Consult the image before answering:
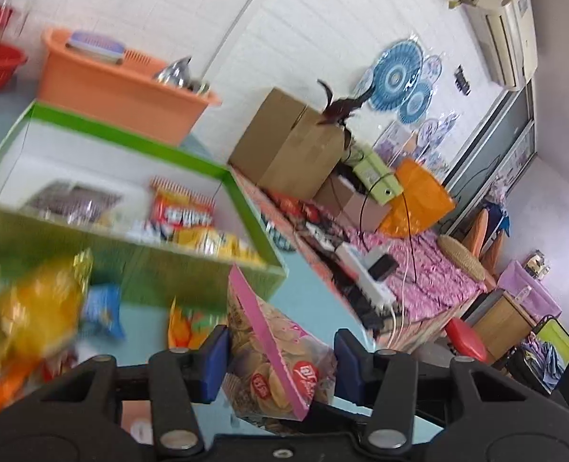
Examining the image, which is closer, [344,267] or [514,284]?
[344,267]

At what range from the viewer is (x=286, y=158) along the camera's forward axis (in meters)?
0.904

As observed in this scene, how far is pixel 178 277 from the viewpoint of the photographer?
0.270m

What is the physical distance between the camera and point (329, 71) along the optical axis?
3.198 ft

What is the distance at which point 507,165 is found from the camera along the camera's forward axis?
2.625 meters

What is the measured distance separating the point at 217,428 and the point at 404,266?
1048 millimetres

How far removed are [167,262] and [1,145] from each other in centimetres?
17.9

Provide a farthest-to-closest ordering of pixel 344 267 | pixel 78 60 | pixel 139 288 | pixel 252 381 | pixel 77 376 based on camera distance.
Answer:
pixel 344 267 > pixel 78 60 > pixel 139 288 > pixel 252 381 > pixel 77 376

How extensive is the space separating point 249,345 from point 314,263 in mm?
605

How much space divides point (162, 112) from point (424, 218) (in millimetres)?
1118

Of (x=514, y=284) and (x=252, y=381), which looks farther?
(x=514, y=284)

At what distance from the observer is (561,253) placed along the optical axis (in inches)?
108.85

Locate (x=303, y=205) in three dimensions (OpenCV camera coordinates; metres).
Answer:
(0.053, -0.071, 0.980)

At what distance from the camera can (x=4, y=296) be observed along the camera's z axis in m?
0.124

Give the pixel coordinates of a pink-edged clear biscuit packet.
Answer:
[275, 365]

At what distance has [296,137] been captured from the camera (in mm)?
875

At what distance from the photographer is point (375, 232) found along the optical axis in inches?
49.01

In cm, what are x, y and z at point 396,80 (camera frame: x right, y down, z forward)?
(40.9, -55.8, 117.3)
